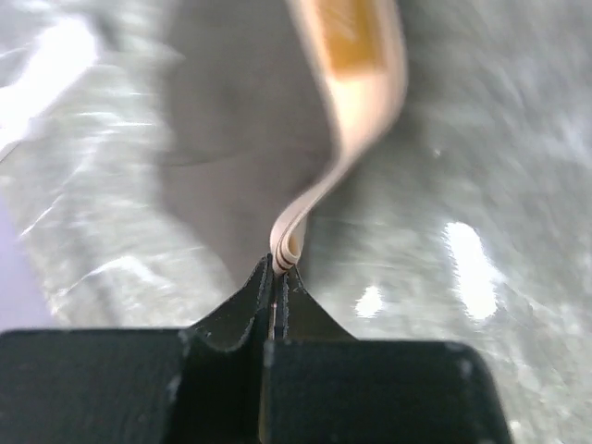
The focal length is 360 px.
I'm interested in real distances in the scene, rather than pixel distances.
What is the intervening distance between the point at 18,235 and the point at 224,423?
618mm

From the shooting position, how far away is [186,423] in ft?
0.126

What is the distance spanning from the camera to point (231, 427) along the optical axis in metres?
0.060

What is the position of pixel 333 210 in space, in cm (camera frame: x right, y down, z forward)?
(2.6, -0.9, 24.2)

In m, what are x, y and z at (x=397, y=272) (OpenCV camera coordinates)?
(0.065, 0.031, 0.230)

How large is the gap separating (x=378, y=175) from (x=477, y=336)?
4.45 inches

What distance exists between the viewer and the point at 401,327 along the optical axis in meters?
0.240

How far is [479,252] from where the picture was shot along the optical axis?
20.1cm

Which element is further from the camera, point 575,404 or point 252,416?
point 575,404

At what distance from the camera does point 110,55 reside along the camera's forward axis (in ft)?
1.032

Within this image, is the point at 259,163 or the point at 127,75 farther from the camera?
the point at 127,75

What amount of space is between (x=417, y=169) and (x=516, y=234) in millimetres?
62

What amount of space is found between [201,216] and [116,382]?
28.9 centimetres

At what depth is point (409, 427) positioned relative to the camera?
0.094 feet

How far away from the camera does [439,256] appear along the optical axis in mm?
213

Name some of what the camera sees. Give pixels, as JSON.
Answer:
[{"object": "tan band", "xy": [356, 82]}]

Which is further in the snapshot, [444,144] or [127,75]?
[127,75]

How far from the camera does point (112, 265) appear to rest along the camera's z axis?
0.411m
